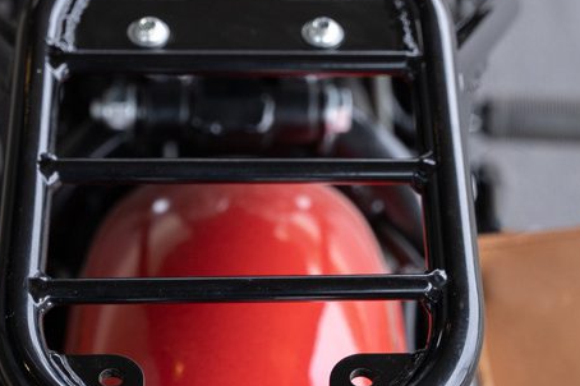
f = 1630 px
Guess the length of the black metal tubing located at column 236, row 290.
18.5 cm.
From this vantage point, how far off is the black metal tubing located at column 236, row 290?
73.6 cm.
